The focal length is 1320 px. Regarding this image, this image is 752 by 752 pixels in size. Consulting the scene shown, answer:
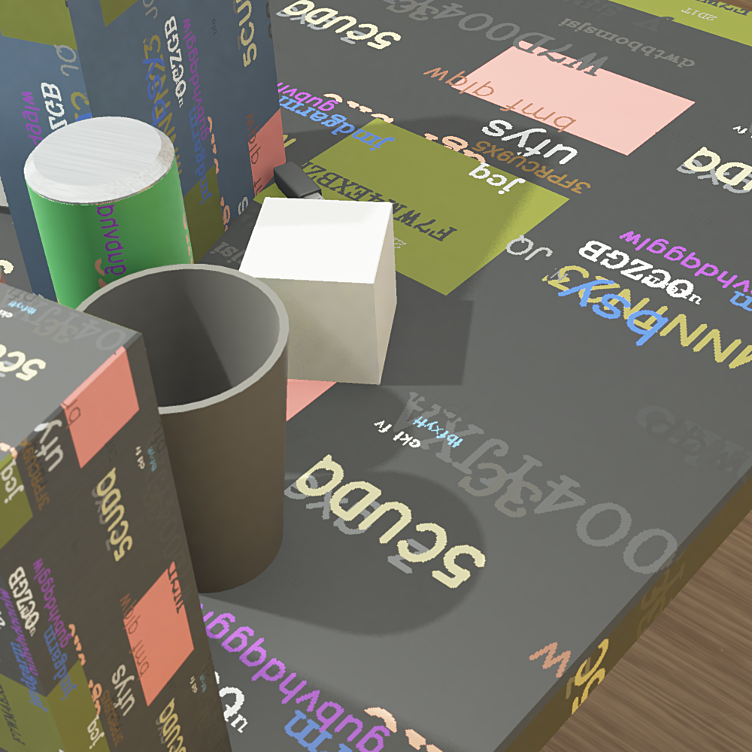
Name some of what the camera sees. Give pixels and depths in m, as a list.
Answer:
- cup (225, 432): 0.425 m

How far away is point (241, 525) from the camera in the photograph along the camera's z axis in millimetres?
464

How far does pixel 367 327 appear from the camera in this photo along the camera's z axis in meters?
0.547

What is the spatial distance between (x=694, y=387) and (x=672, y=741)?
0.865 m

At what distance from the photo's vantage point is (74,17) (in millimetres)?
501

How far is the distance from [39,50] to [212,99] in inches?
4.37

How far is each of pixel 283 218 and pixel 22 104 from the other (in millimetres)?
116

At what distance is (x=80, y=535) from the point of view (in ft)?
1.038

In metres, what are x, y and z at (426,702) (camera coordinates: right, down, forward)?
(0.017, 0.111, 0.448)

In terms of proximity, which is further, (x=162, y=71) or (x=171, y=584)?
(x=162, y=71)

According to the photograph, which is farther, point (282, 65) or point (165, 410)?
point (282, 65)

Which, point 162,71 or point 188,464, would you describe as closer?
point 188,464

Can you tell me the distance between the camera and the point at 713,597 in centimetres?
145.8

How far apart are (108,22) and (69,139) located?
7.3cm

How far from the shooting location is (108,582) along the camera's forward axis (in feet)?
1.096

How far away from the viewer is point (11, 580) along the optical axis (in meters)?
0.298

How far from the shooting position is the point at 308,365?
1.856 ft

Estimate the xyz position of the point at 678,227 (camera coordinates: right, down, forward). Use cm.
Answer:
(14.7, -7.2, 64.2)
